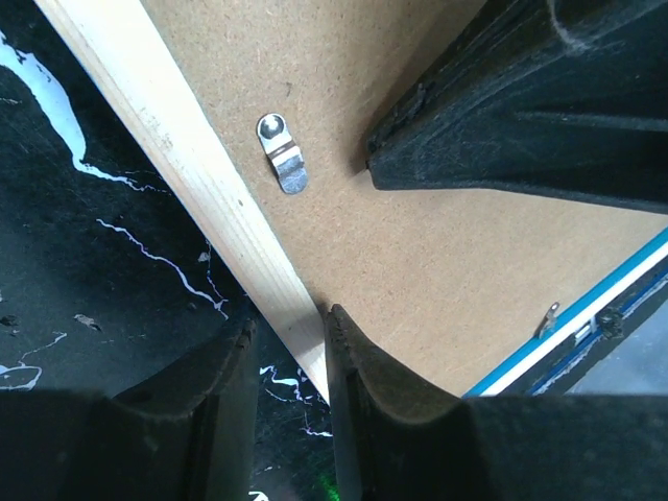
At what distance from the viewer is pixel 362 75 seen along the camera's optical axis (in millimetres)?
115

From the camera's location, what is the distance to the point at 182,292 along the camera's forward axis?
5.26 inches

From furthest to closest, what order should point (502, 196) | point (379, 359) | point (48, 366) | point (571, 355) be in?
1. point (571, 355)
2. point (502, 196)
3. point (48, 366)
4. point (379, 359)

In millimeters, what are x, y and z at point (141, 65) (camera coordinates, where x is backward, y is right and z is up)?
(-84, -37, 36)

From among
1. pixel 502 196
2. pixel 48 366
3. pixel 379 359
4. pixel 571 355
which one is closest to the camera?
pixel 379 359

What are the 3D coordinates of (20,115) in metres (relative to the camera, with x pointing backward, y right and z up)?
(-0.089, -0.065, 0.028)

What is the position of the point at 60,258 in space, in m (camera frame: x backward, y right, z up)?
(-0.108, -0.069, -0.002)

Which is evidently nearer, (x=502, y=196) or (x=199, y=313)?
(x=199, y=313)

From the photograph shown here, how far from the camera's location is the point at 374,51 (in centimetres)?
11.4

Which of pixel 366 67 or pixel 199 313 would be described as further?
pixel 199 313

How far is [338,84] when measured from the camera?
0.371 feet

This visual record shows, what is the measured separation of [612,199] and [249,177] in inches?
3.39

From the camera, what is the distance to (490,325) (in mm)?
219

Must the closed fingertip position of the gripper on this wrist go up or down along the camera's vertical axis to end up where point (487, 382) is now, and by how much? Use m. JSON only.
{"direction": "down", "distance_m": 0.051}

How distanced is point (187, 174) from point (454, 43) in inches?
2.63

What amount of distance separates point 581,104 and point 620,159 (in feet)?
0.079

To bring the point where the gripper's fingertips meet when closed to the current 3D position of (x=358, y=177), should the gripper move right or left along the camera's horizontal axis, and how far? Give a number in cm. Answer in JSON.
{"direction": "right", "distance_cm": 2.1}

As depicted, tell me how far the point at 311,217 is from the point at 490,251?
88 mm

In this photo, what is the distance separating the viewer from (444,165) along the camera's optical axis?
113mm

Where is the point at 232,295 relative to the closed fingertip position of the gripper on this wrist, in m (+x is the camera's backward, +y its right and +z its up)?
(0.004, -0.019, 0.004)

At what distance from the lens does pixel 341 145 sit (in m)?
0.123

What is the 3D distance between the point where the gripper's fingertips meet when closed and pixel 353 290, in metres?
0.022

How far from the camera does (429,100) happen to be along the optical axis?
107mm

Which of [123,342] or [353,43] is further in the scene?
[123,342]

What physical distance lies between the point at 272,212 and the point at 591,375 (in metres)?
0.394

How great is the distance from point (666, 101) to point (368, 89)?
0.063m

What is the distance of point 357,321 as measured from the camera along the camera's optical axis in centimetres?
16.6
